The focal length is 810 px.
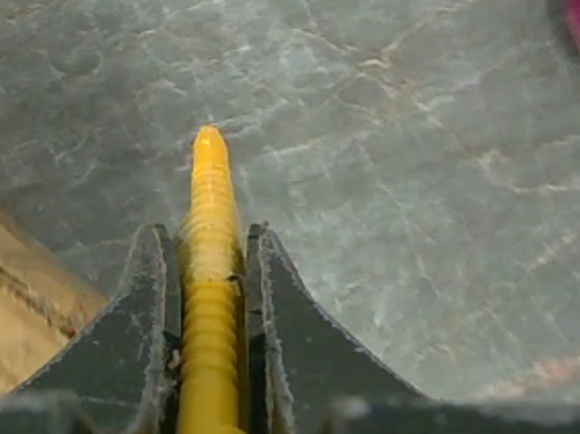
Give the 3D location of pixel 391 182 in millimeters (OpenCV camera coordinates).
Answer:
(47, -17, 378)

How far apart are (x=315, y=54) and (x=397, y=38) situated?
42mm

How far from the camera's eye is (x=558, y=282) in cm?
38.9

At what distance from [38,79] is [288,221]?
13.0cm

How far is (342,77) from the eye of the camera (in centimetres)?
37.8

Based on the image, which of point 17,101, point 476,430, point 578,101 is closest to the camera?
point 476,430

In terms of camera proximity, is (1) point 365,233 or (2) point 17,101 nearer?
(2) point 17,101

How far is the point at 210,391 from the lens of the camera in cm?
10.0

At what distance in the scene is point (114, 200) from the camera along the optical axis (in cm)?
35.3

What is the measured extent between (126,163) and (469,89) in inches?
6.57

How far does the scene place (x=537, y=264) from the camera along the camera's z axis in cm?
38.8

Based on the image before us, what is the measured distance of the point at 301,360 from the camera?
8.9 centimetres

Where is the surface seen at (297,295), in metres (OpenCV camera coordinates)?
(0.001, 0.010, 0.111)

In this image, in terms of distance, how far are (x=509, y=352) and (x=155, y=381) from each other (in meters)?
0.32

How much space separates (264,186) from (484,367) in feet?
0.42

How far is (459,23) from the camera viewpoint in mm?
391

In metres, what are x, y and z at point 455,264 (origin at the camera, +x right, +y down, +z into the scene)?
(0.076, 0.021, 0.380)

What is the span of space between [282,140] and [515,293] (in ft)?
0.42

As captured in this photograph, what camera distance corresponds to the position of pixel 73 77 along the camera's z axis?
354 mm

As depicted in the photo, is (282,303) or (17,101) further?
(17,101)

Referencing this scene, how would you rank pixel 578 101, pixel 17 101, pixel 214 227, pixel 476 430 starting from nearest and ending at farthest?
pixel 476 430 < pixel 214 227 < pixel 17 101 < pixel 578 101

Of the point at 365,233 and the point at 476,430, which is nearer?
the point at 476,430

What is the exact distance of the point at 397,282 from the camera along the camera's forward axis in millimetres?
374
